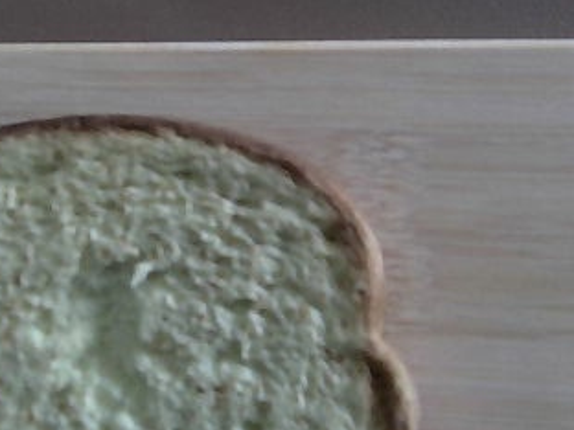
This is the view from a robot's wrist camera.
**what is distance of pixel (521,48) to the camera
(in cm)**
roughly 15.9 cm

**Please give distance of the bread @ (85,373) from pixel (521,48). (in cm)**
roughly 10.1 cm

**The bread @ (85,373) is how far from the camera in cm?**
roughly 15.6 cm

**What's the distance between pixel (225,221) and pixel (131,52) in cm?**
roughly 4.3 cm

